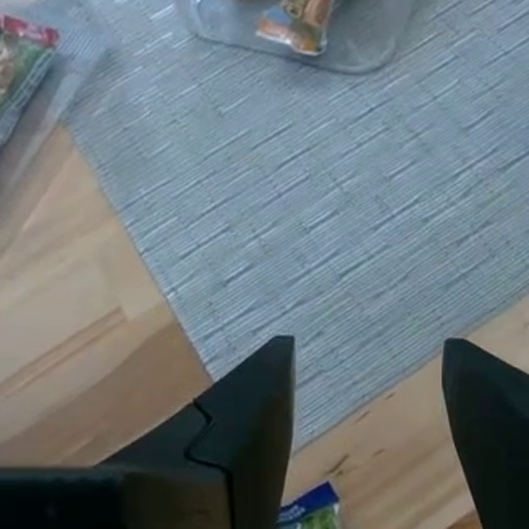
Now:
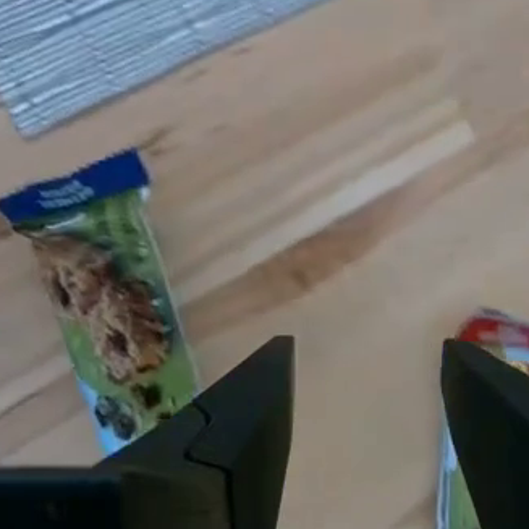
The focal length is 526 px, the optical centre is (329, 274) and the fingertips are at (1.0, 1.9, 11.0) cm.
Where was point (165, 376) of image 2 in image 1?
out of view
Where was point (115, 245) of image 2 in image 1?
out of view
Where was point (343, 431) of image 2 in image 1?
out of view
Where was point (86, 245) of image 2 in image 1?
out of view
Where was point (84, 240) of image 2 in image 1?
out of view
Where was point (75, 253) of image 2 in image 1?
out of view
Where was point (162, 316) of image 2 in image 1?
out of view
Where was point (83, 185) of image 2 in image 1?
[299, 506]
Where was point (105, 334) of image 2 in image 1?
out of view
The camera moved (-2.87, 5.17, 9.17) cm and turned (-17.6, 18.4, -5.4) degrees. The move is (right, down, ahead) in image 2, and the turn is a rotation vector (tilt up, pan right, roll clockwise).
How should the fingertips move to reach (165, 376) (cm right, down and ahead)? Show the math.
Match in image 1: out of view, so can't triangulate
Depth ≈ 15.2 cm
Right of the camera = (x - centre x) · depth / focal length = (165 - 329) · 15.2 / 526 = -4.7 cm
Down from the camera = (y - centre y) · depth / focal length = (376 - 274) · 15.2 / 526 = 2.9 cm
Offset = (right, down, depth) - fingertips = (-4.7, 2.9, 15.2) - (1.0, 1.9, 11.0) = (-5.7, 1.0, 4.2) cm
Would closing now pinch that exact spot? no
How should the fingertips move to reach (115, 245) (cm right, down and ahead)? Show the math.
Match in image 1: out of view, so can't triangulate
Depth ≈ 15.1 cm
Right of the camera = (x - centre x) · depth / focal length = (115 - 329) · 15.1 / 526 = -6.1 cm
Down from the camera = (y - centre y) · depth / focal length = (245 - 274) · 15.1 / 526 = -0.8 cm
Offset = (right, down, depth) - fingertips = (-6.1, -0.8, 15.1) - (1.0, 1.9, 11.0) = (-7.1, -2.7, 4.1) cm
Would closing now pinch that exact spot? no
